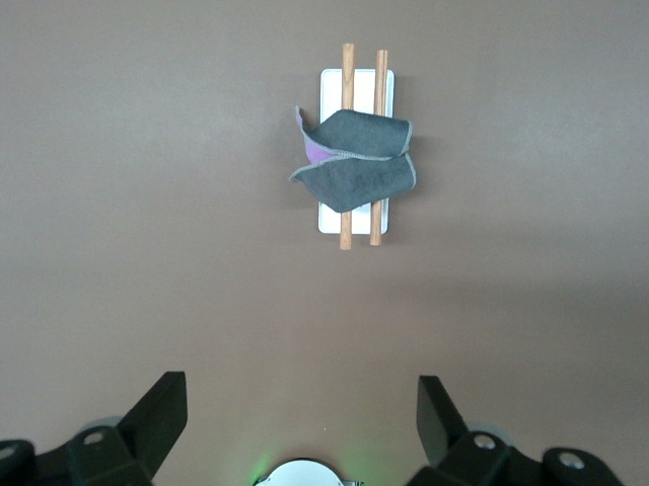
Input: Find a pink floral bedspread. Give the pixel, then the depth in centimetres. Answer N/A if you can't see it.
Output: N/A
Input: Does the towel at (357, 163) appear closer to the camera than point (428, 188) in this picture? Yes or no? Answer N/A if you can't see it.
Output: yes
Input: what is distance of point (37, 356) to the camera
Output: It's roughly 67.4 cm from the lens.
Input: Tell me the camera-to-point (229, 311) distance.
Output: Point (229, 311) sits about 65.0 cm away.
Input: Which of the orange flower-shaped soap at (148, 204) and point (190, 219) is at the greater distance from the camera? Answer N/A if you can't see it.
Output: N/A
